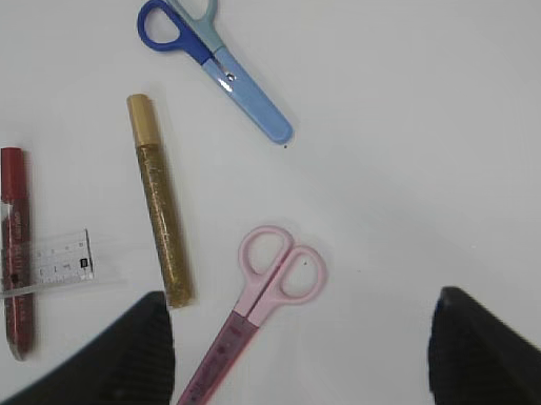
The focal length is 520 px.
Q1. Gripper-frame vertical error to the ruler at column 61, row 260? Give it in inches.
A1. 3.4 in down

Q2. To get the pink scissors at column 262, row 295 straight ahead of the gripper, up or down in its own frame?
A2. down

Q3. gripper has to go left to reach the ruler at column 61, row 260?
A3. yes

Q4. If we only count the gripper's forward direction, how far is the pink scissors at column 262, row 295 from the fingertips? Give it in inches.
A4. 5.9 in

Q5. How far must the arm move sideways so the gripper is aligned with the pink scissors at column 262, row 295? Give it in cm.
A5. 1.8 cm to the left

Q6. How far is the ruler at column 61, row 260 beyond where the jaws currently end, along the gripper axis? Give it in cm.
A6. 16.3 cm

